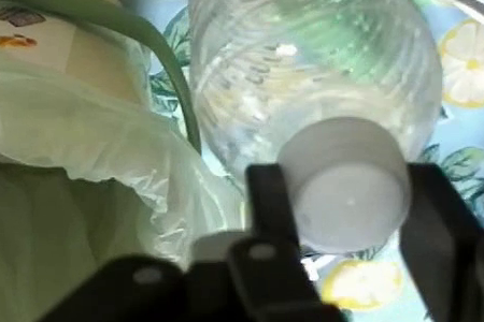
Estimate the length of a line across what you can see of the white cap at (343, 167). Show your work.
True size ≈ 2.9 cm
Edges: (330, 119), (367, 249)
Size in pixels = √((367 - 330)² + (249 - 119)²) = 135 px
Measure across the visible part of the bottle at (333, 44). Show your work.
True size ≈ 6.3 cm
Edges: (192, 50), (433, 41)
Size in pixels = √((433 - 192)² + (50 - 41)²) = 241 px
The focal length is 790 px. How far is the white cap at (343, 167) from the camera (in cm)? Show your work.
Depth = focal length · true size / size in pixels = 790 · 2.9 / 135 = 17.0 cm
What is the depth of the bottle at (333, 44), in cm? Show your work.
Depth = focal length · true size / size in pixels = 790 · 6.3 / 241 = 20.7 cm
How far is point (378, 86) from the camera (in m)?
0.187
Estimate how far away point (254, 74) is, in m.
0.194
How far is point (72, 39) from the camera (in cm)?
42.2
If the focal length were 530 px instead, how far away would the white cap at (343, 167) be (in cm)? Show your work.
Depth = focal length · true size / size in pixels = 530 · 2.9 / 135 = 11.4 cm
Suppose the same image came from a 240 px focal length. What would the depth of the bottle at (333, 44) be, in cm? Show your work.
Depth = focal length · true size / size in pixels = 240 · 6.3 / 241 = 6.3 cm
